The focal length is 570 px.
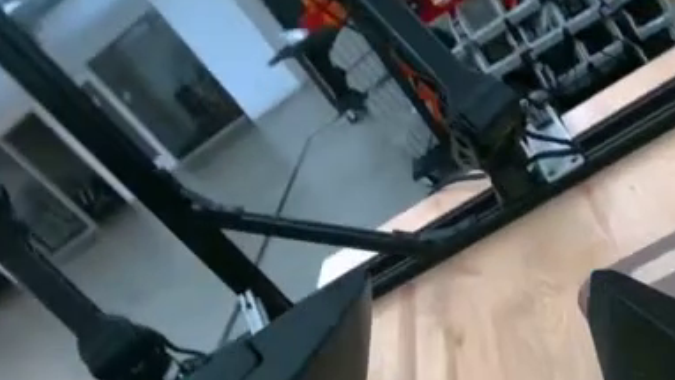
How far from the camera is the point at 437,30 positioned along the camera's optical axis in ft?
7.478

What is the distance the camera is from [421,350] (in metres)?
0.614

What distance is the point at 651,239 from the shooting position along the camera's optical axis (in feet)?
1.648

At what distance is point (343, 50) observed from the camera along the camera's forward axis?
2780mm

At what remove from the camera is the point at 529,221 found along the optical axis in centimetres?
66.0

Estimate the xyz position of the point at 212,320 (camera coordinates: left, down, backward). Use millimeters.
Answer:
(677, 730, -3310)

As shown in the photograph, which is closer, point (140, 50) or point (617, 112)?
point (617, 112)

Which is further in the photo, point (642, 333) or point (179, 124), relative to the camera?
point (179, 124)

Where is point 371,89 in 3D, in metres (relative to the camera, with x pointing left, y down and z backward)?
(-0.183, -0.508, -2.897)

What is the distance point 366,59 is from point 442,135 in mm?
548

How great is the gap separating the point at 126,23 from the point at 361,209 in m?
3.326

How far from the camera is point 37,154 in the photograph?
216.84 inches

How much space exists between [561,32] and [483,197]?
1640 millimetres

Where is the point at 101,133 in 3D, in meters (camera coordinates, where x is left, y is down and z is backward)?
(0.262, -0.064, -0.690)

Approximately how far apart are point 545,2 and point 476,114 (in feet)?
5.680

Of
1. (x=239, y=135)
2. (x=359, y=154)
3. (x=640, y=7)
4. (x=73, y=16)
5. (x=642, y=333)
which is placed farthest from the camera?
(x=239, y=135)

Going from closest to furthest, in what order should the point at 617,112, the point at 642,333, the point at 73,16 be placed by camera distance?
the point at 642,333 < the point at 617,112 < the point at 73,16

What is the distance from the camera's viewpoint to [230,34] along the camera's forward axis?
553.3 cm

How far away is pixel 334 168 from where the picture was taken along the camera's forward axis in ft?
13.801

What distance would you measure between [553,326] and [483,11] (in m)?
1.899

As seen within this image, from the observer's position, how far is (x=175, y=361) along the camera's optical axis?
914mm

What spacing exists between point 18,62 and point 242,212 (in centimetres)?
28.4

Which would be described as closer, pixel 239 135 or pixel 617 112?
pixel 617 112
